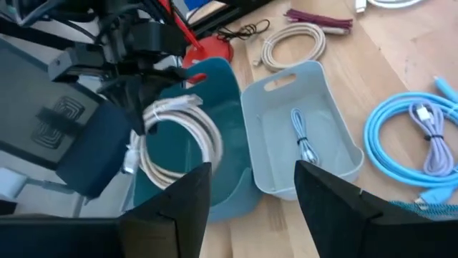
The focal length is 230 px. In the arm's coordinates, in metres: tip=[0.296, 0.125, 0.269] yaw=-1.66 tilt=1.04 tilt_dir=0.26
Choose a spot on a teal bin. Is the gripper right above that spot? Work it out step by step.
Teal bin: pixel (215, 94)
Spot straight below the gripper: (338, 244)
Error right in the picture ≈ -0.169 m
Error up in the picture ≈ 0.292 m
Picture right, in the arm's axes = (cos(yaw), sin(yaw)) = (cos(-1.66), sin(-1.66)) = (-0.089, -0.996)
Picture up, in the arm's axes = (-sin(yaw), cos(yaw)) = (0.996, -0.089)
Move = error right * picture right + error up * picture up = -0.169 * (-0.089, -0.996) + 0.292 * (0.996, -0.089) = (0.306, 0.142) m
Goal = tip + move = (0.296, 0.125) + (0.306, 0.142) = (0.602, 0.267) m
Length of the move = sqrt(0.306^2 + 0.142^2) = 0.337 m
Lined up (within 0.02 m)? 0.337 >= 0.02, so no
